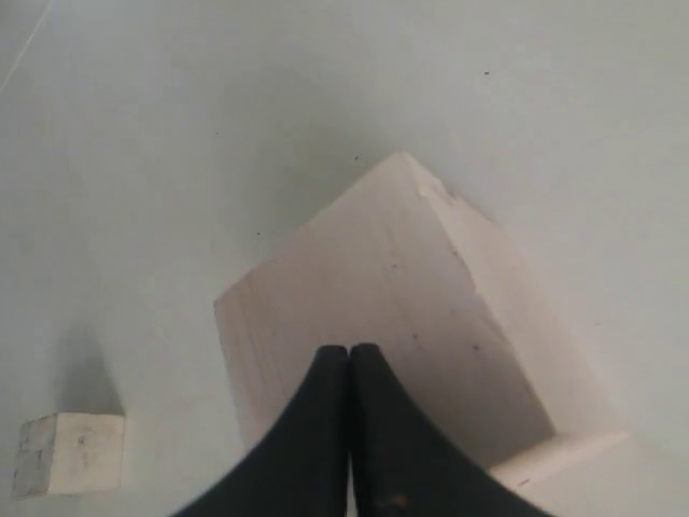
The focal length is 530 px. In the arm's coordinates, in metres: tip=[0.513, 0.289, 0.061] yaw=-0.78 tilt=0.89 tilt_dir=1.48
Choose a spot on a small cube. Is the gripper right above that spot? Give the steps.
Small cube: at (70, 453)
Spot straight below the gripper: (499, 392)
Gap right in the image ≈ -0.225 m
Gap up in the image ≈ -0.034 m
Image right, in the arm's axes = (cos(yaw), sin(yaw)) = (cos(-0.78), sin(-0.78)) = (0.711, -0.703)
Image up, in the arm's axes = (-sin(yaw), cos(yaw)) = (0.703, 0.711)
Move = gap right · image right + gap up · image up = -0.225 · (0.711, -0.703) + (-0.034) · (0.703, 0.711) = (-0.184, 0.134) m
New position = tip + move = (0.513, 0.289) + (-0.184, 0.134) = (0.329, 0.423) m
Distance to move = √((-0.184)² + 0.134²) = 0.228 m
Lined up (within 0.02 m)? 0.228 ≥ 0.02, so no
